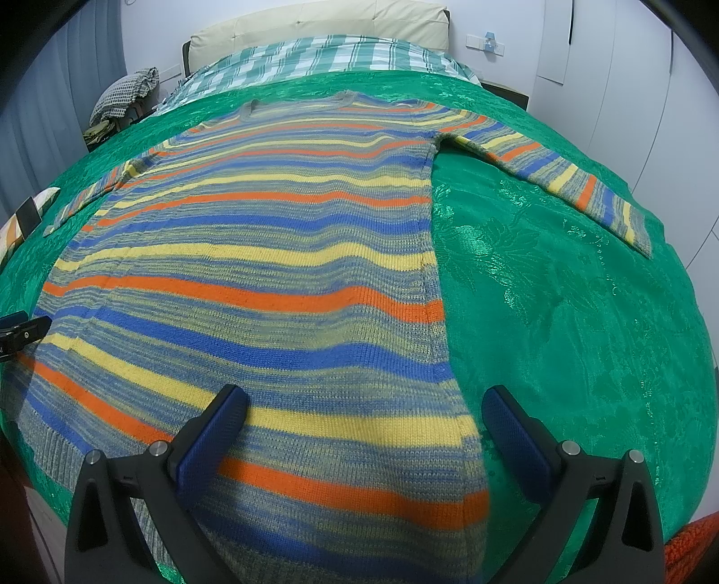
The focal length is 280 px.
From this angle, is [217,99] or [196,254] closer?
[196,254]

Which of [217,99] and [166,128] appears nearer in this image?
[166,128]

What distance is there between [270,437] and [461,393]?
0.073 m

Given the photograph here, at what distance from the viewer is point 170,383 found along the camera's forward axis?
3.82 inches

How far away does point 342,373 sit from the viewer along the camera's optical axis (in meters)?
0.099

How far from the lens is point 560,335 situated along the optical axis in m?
0.110

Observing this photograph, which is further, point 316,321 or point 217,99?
point 217,99

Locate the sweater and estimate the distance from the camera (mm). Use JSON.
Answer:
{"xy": [252, 279], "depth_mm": 128}

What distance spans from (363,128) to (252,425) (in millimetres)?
282

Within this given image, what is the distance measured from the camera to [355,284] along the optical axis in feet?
0.401

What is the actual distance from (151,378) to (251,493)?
7.0 cm

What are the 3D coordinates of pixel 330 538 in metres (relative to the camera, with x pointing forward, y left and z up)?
(0.068, 0.011, -0.077)

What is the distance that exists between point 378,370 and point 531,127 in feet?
1.387

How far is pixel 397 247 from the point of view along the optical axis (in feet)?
0.442

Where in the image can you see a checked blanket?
(324, 56)

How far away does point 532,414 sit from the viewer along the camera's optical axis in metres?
0.090

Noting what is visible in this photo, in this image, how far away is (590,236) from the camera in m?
0.144

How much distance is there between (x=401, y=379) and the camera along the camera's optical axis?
0.096 m

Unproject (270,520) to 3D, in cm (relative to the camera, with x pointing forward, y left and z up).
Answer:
(7.0, 3.2, -7.3)
